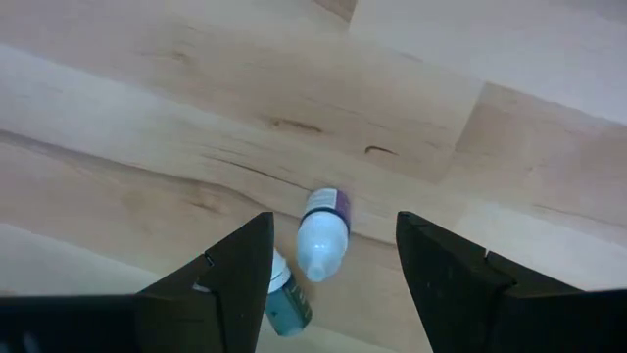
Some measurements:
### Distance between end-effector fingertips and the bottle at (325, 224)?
Around 0.3 inches

